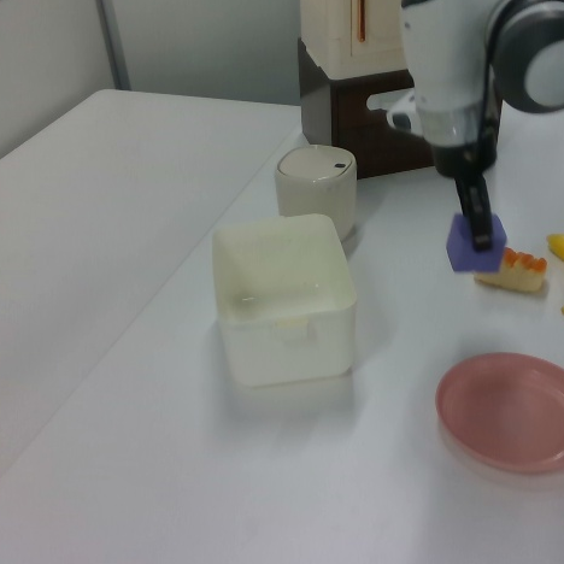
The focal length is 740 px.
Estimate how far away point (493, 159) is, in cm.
88.1
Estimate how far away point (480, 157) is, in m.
0.86
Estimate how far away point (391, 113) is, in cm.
90.1
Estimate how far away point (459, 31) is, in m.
0.76
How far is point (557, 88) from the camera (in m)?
0.70
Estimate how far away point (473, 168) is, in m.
0.87
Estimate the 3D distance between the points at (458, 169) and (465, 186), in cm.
2.6
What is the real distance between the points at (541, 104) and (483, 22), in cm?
12.1
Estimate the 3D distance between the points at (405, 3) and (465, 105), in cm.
12.9
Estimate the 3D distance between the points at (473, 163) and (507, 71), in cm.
17.0
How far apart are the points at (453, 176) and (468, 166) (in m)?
0.02
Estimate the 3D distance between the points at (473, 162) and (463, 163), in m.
0.01
